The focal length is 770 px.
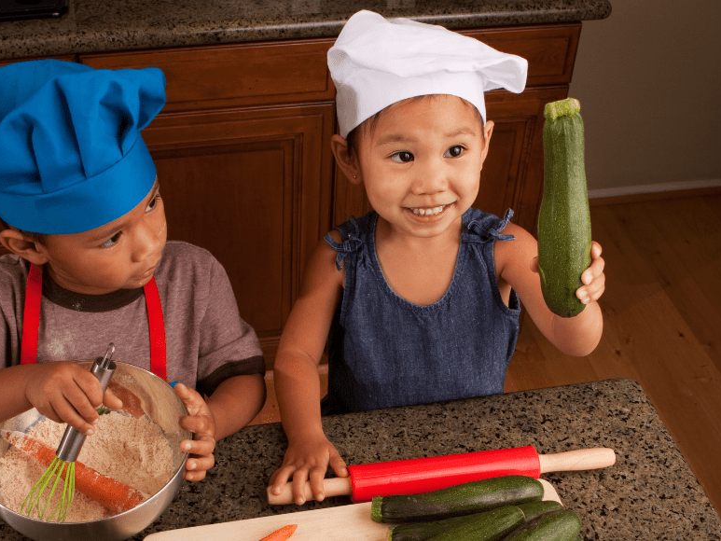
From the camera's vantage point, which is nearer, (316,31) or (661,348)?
(316,31)

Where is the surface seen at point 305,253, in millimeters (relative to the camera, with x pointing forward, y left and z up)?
(1931, 139, 44)

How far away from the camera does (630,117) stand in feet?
8.63

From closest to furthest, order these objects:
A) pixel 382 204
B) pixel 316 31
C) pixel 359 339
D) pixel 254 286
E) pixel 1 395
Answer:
pixel 1 395
pixel 382 204
pixel 359 339
pixel 316 31
pixel 254 286

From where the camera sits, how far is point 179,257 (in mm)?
1072

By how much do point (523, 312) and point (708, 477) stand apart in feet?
2.15

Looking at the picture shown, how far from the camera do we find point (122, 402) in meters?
0.87

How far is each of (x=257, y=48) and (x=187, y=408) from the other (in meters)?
0.96

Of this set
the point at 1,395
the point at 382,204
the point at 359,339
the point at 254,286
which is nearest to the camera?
the point at 1,395

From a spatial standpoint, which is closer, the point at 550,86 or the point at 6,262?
the point at 6,262

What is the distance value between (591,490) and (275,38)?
1.08 meters

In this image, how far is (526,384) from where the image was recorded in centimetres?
215

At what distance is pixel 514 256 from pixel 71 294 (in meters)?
0.61

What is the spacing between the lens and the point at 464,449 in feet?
2.86

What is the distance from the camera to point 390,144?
914 millimetres

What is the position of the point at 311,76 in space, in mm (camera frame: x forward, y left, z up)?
(1622, 103, 410)

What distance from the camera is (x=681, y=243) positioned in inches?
104

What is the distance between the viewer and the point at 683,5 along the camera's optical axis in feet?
7.97

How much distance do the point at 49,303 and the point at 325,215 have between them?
93cm

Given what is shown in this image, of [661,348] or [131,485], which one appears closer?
[131,485]

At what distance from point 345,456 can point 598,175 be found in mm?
2154

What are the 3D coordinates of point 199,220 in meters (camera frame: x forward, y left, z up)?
(1.79, 0.38, 0.12)

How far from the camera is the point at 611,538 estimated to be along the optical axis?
0.79m
